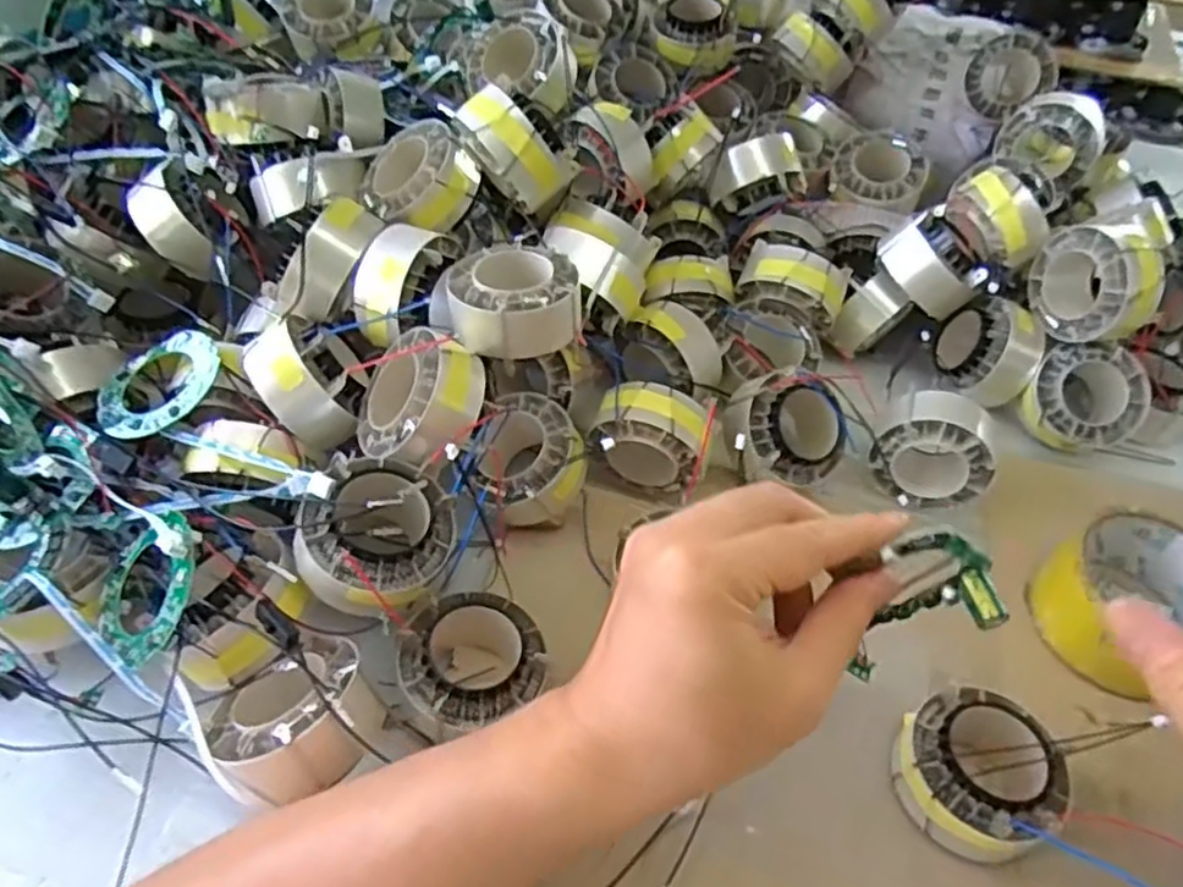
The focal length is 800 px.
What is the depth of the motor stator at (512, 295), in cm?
40.6
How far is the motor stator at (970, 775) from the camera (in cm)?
34.8
